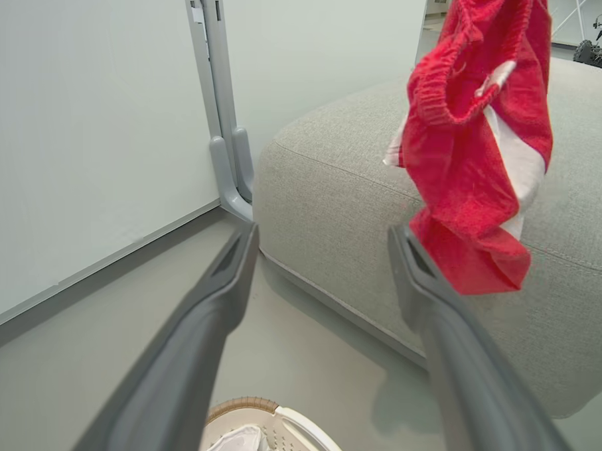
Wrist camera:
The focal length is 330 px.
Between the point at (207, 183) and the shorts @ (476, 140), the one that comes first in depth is the shorts @ (476, 140).
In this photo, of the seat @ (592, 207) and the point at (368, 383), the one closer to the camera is the seat @ (592, 207).
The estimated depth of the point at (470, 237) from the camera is 225 mm.
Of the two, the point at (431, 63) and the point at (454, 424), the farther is the point at (431, 63).
